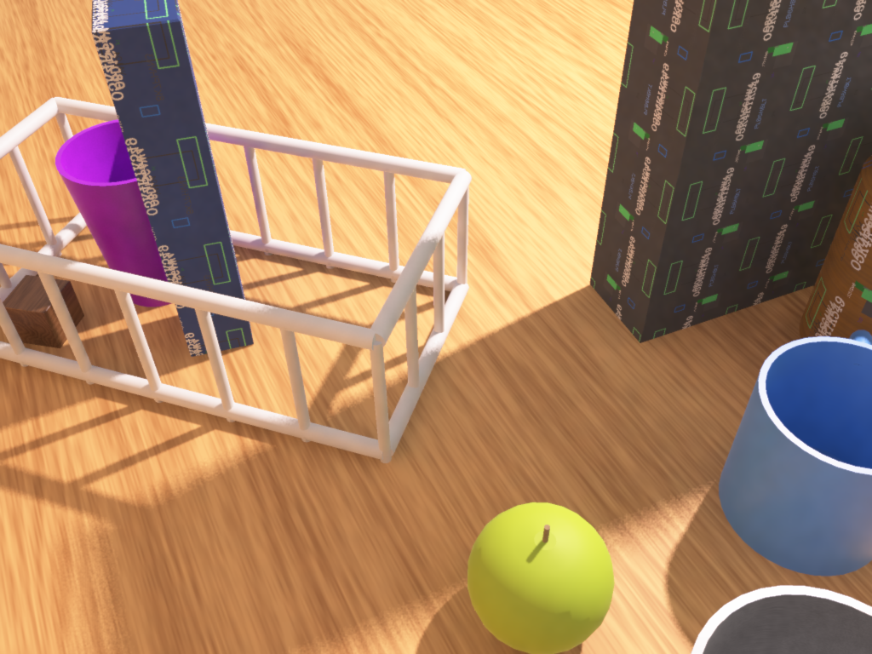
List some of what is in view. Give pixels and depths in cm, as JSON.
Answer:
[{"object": "cube", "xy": [40, 312], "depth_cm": 50.1}, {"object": "mug", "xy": [792, 479], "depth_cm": 37.3}]

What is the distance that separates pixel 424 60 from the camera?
31.04 inches

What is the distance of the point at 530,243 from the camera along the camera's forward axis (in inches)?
23.30

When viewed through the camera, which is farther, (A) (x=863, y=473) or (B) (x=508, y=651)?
(B) (x=508, y=651)

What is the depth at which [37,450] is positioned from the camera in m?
0.465

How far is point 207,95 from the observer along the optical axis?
0.745 metres

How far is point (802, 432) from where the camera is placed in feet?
1.484

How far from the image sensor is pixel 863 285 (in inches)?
17.67

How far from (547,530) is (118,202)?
11.99 inches

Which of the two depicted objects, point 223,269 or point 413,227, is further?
point 413,227

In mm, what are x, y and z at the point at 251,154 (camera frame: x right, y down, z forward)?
(-116, -108, 528)

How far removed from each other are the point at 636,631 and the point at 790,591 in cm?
11.8

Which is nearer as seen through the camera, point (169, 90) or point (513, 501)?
point (169, 90)

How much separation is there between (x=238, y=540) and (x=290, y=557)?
0.097 ft

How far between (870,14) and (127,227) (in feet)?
1.357

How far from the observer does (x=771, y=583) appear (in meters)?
0.403

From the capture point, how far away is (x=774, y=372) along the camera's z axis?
0.410 metres

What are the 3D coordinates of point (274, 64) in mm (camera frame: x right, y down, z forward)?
(-151, -245, 786)
